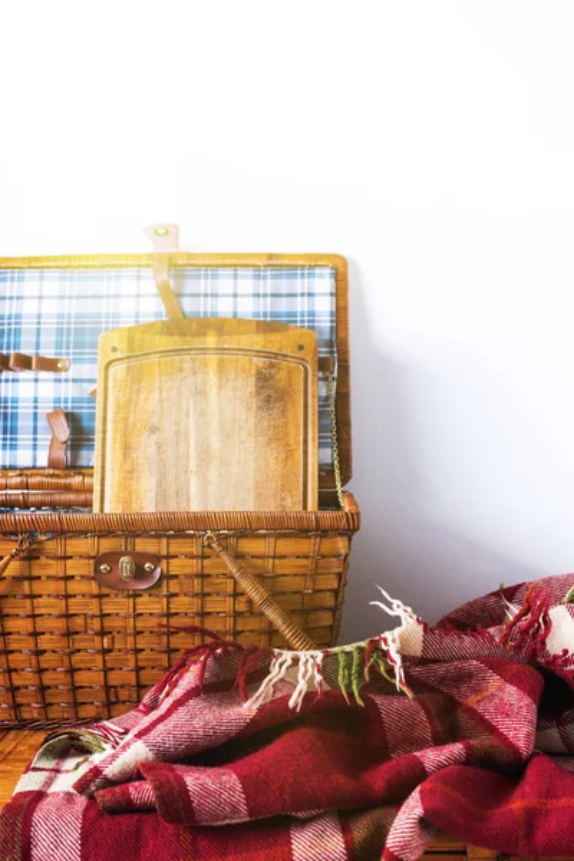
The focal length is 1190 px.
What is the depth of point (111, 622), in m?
1.252
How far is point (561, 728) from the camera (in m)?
1.122
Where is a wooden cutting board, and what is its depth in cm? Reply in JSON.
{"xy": [205, 416], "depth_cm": 140.7}
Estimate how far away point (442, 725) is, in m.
1.096
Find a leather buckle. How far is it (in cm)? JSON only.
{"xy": [126, 570], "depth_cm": 122.0}
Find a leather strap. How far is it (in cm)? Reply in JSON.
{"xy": [58, 439], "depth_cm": 150.2}
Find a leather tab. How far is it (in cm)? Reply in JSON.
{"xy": [161, 264], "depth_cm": 151.2}
